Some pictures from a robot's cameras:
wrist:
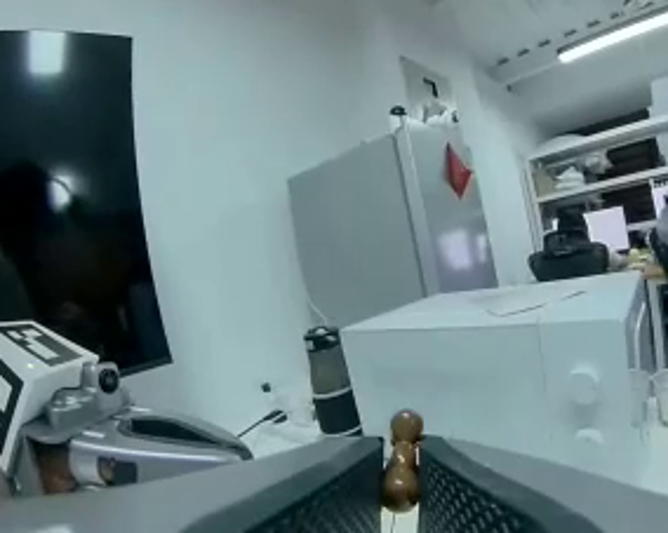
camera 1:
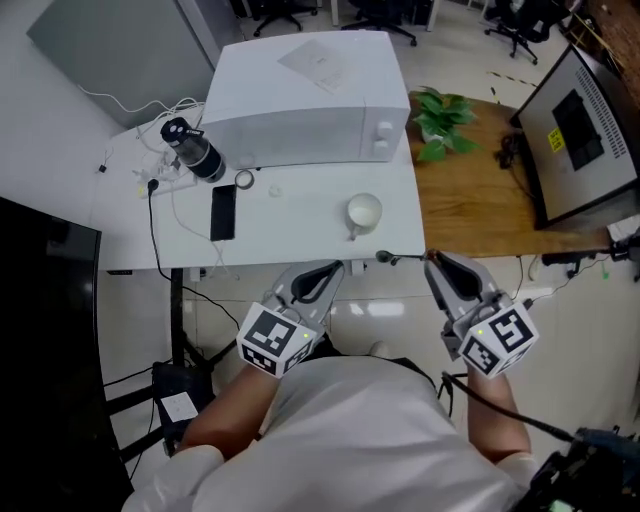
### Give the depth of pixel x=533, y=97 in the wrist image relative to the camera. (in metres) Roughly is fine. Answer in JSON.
{"value_m": 3.4}

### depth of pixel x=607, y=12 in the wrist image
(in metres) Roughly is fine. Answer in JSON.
{"value_m": 2.1}

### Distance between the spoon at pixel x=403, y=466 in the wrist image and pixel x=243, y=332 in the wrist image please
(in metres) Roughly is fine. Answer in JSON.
{"value_m": 1.2}

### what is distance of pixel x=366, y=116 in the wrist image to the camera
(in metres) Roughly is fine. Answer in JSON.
{"value_m": 1.7}

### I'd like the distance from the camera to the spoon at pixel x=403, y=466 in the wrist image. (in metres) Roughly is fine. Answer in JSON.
{"value_m": 0.1}

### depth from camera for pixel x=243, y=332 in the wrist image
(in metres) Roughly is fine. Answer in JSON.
{"value_m": 1.2}

